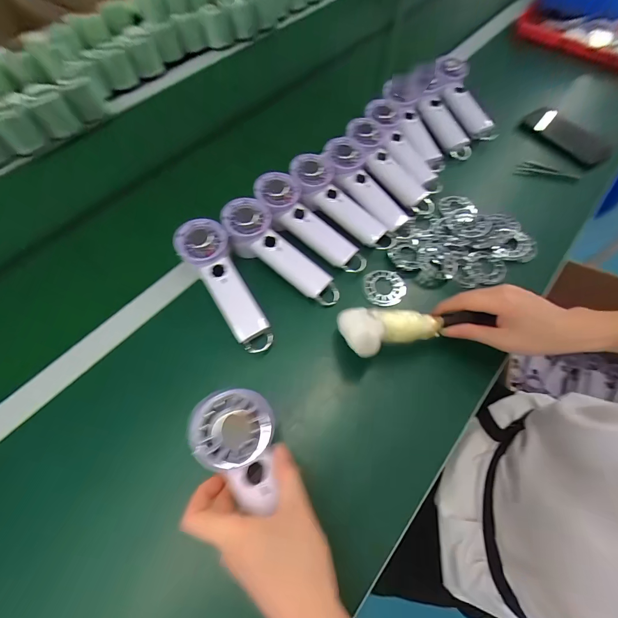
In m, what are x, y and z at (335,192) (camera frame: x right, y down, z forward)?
(0.043, -0.187, 0.496)

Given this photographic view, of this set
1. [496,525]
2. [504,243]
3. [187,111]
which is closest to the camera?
[496,525]

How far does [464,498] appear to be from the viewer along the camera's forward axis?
422mm

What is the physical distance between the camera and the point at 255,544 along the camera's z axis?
0.744 feet

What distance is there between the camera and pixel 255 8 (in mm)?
739

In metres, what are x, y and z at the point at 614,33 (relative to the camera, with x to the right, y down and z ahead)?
(0.789, -0.713, 0.796)

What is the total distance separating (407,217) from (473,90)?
39.9 cm

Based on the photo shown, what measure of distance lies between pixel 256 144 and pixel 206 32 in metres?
0.42

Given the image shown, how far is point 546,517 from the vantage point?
10.17 inches

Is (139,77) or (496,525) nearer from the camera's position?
(496,525)

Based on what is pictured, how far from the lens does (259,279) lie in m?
0.46

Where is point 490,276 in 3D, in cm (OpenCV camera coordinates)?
(26.9, -4.8, 45.6)

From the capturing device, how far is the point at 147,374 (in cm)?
42.3

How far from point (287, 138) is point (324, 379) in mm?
967

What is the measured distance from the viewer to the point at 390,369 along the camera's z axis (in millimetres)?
422

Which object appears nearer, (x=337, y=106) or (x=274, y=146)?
(x=337, y=106)

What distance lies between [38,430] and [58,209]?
15.97 inches

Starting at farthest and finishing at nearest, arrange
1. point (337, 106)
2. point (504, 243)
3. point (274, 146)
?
point (274, 146)
point (337, 106)
point (504, 243)

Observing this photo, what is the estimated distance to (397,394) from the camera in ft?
1.39

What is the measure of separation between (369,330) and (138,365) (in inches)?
12.30

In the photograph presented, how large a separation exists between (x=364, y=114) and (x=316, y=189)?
217 mm

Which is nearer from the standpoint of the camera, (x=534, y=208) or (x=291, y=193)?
(x=291, y=193)

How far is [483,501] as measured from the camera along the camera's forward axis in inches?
15.95
